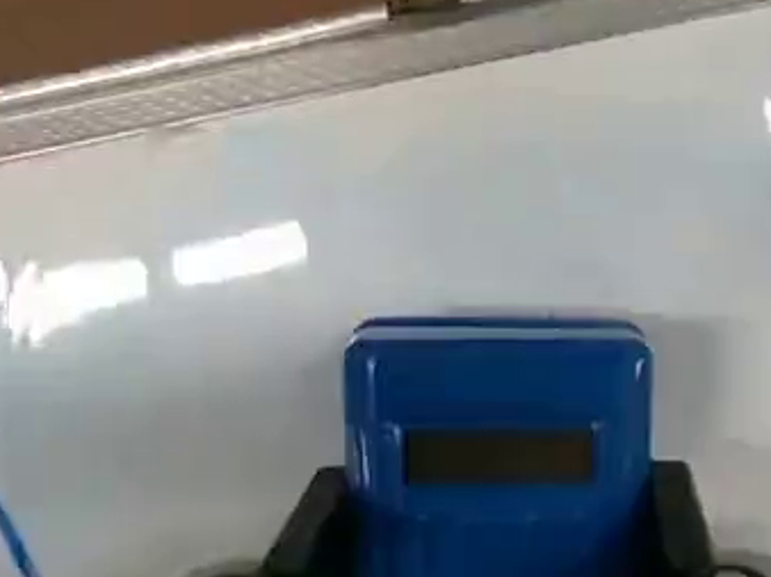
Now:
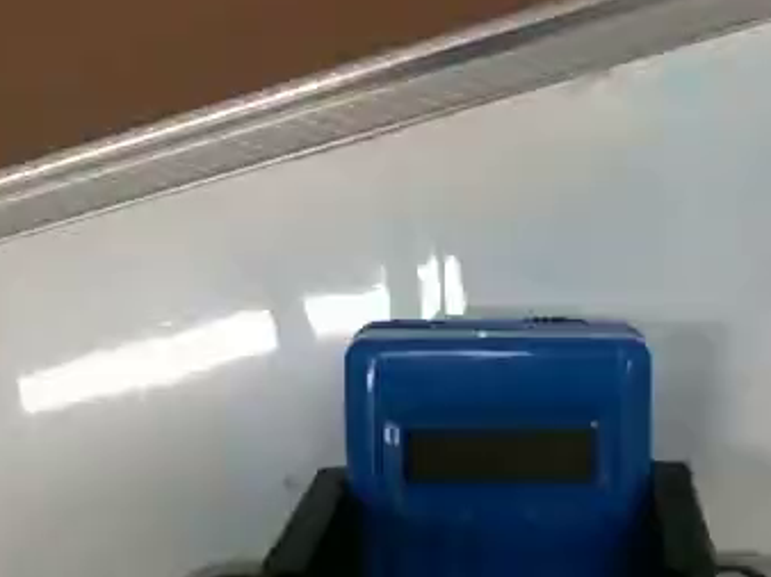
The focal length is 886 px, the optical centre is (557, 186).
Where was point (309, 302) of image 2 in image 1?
out of view
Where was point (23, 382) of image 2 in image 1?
out of view
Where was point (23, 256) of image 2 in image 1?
out of view
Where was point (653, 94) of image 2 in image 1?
[220, 153]
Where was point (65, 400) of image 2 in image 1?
out of view
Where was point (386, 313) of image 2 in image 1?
out of view
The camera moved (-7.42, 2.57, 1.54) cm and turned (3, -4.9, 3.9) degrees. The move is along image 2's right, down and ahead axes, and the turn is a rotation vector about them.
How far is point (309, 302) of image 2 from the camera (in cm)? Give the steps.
In image 1: out of view, so can't triangulate
Estimated depth ≈ 18.5 cm
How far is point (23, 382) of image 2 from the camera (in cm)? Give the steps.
In image 1: out of view, so can't triangulate
Estimated depth ≈ 19.4 cm
